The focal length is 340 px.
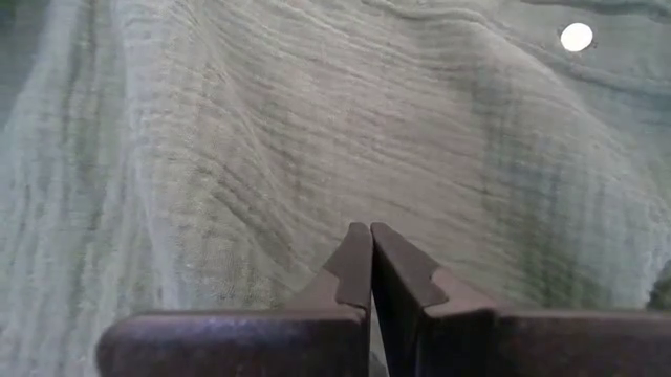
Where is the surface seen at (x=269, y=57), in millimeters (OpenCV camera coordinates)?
(-29, -59, 151)

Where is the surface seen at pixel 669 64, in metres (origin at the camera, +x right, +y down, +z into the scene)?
(0.155, -0.058, 0.156)

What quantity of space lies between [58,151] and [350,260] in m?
0.124

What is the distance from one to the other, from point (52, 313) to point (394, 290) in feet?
0.395

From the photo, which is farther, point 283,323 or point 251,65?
point 251,65

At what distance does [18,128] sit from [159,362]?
0.472ft

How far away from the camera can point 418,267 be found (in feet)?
0.243

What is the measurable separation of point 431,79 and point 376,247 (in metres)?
0.102

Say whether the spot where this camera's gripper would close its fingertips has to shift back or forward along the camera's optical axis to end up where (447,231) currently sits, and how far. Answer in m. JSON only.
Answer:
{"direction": "forward", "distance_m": 0.033}

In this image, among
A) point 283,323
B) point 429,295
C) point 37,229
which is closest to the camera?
point 283,323

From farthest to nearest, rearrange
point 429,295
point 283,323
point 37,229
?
point 37,229, point 429,295, point 283,323

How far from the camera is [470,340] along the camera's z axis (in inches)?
1.72

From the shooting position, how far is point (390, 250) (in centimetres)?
8.3

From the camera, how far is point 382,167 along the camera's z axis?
14.5 cm

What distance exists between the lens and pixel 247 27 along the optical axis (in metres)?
0.153

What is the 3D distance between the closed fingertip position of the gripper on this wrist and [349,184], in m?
0.038

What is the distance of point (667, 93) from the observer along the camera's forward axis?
6.00 inches

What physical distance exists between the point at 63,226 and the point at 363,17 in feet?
0.506

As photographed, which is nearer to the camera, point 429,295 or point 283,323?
point 283,323

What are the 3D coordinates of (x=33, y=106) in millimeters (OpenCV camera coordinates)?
(-116, -32, 130)

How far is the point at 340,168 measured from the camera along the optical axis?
0.142 meters

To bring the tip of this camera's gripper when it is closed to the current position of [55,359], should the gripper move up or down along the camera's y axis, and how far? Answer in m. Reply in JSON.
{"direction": "down", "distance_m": 0.039}

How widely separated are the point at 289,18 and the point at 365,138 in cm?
6.8

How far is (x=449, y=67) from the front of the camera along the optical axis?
0.158 m

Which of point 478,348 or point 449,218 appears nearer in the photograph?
point 478,348

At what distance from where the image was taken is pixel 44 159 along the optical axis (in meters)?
0.127

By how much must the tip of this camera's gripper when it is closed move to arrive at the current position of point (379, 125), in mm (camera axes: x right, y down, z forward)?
(9, -47, 40)
